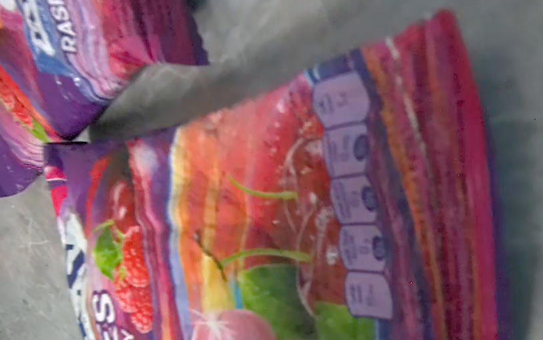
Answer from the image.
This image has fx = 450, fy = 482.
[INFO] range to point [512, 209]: 7.9 centimeters
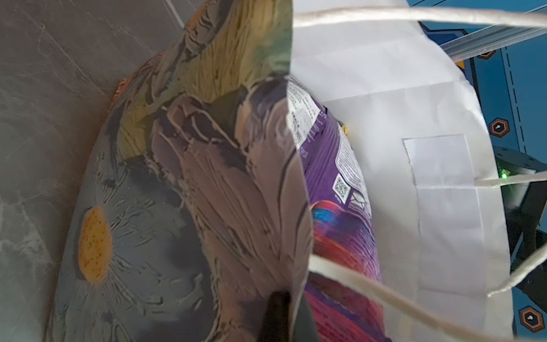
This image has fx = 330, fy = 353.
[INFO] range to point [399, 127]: 22.9 centimeters
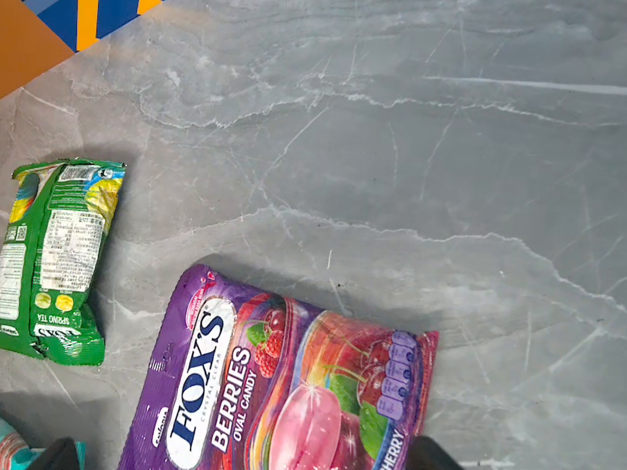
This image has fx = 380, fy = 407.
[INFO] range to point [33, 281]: 26.7 centimeters
